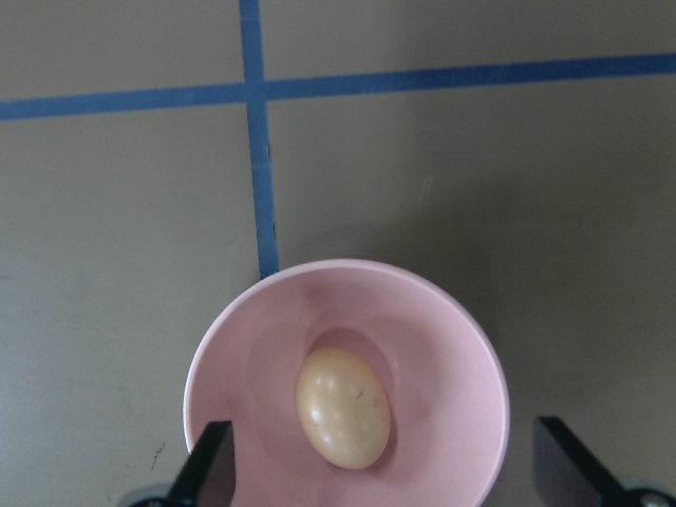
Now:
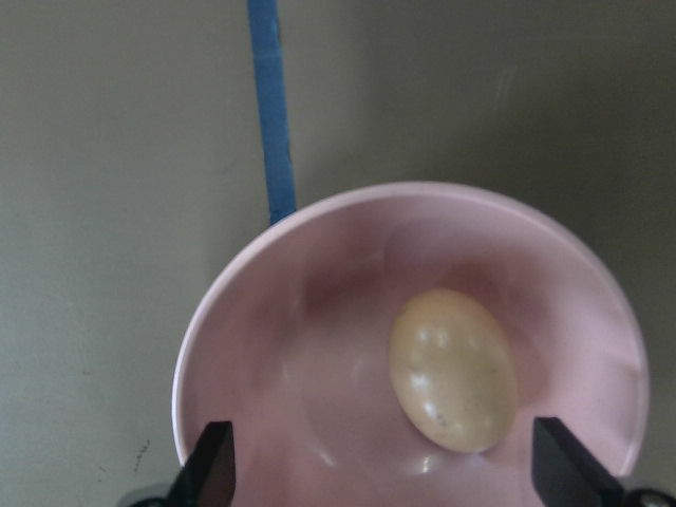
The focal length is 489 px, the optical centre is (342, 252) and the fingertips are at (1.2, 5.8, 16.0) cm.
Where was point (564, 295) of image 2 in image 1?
[440, 345]
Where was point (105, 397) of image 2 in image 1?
[133, 408]
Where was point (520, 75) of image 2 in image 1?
[437, 181]
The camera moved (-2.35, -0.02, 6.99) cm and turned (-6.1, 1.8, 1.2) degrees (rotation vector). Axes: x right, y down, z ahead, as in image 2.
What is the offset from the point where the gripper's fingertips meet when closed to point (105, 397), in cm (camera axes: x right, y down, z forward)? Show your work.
In image 1: (133, 408)
Lens distortion: small
With the camera's turn undone = (133, 408) rotated by (6.1, -1.8, -1.2) degrees = (124, 358)
Parallax in y = 358 - 397 = -39 px
Pixels from centre = 358 - 252 = 106 px
Depth = (focal length × move down - pixels from centre × move ahead) / parallax = (489 × (-0.02) - 106 × 6.99) / (-39) = (-9.78 - 740.94) / (-39) = -750.72 / (-39) = 19.2 cm
Right of the camera = (x - centre x) × depth / focal length = (105 - 342) × 19.2 / 489 = -9.3 cm
Down from the camera = (y - centre y) × depth / focal length = (397 - 252) × 19.2 / 489 = 5.7 cm
From the fingertips = (right, down, depth) - fingertips = (-9.3, 5.7, 19.2) - (1.2, 5.8, 16.0) = (-10.5, -0.1, 3.2) cm
If I closed now, would that point be between the fingertips? no
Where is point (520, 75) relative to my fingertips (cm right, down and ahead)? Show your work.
In image 1: (437, 181)
Lens distortion: small
With the camera's turn undone = (437, 181) rotated by (6.1, -1.8, -1.2) degrees = (421, 125)
Parallax in x = 421 - 520 = -99 px
Pixels from centre = 421 - 342 = 79 px
Depth = (focal length × move right - pixels from centre × move ahead) / parallax = (489 × (-2.35) - 79 × 6.99) / (-99) = (-1149.15 - 552.21) / (-99) = -1701.36 / (-99) = 17.2 cm
Right of the camera = (x - centre x) × depth / focal length = (520 - 342) × 17.2 / 489 = 6.3 cm
Down from the camera = (y - centre y) × depth / focal length = (75 - 252) × 17.2 / 489 = -6.2 cm
From the fingertips = (right, down, depth) - fingertips = (6.3, -6.2, 17.2) - (1.2, 5.8, 16.0) = (5.1, -12.0, 1.2) cm
If I closed now, would that point be between the fingertips? no
